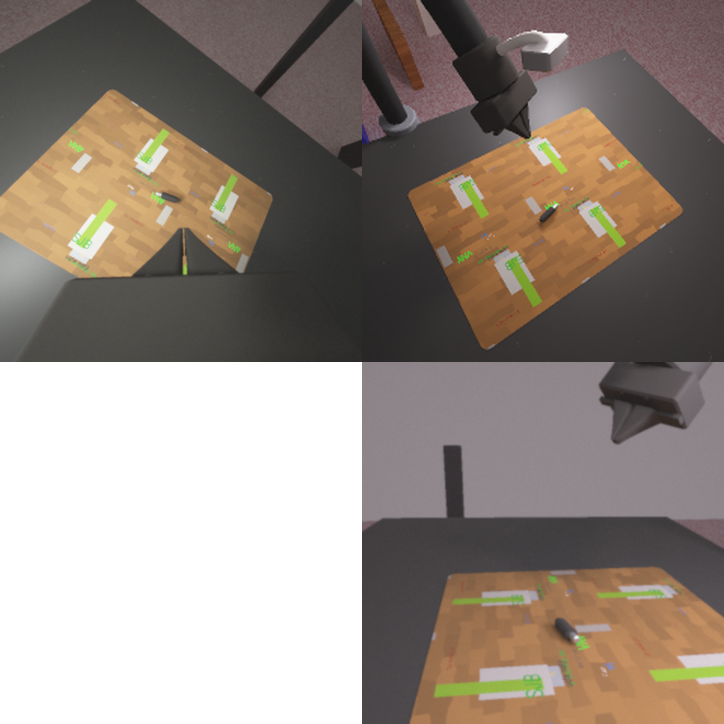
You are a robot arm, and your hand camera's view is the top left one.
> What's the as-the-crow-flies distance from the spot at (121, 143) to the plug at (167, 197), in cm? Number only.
16.5
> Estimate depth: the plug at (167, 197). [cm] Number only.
33.5
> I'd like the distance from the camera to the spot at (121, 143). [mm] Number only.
355
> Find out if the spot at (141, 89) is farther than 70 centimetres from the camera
No
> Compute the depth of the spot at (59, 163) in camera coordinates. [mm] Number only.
319
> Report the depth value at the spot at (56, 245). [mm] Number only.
287
